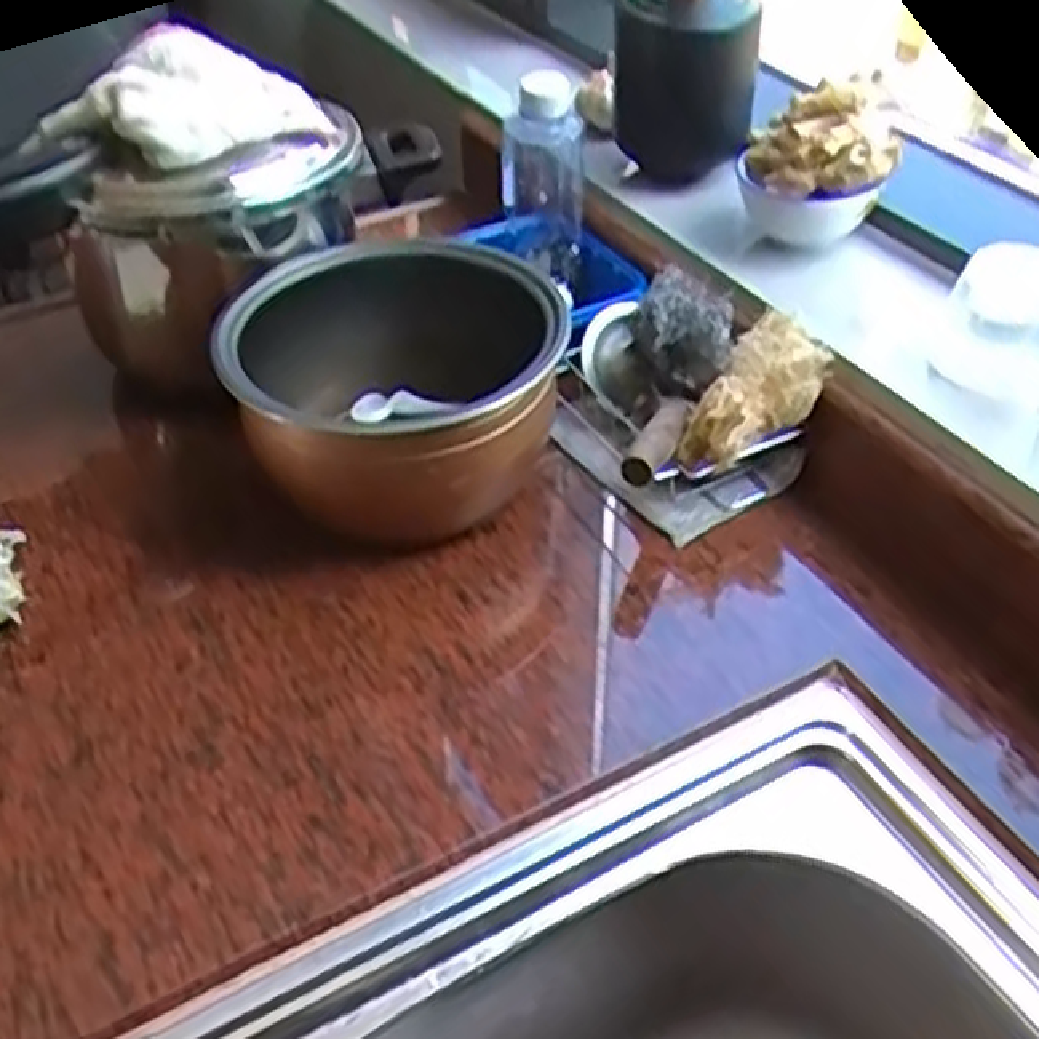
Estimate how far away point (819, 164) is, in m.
0.686
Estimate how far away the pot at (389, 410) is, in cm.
68.3
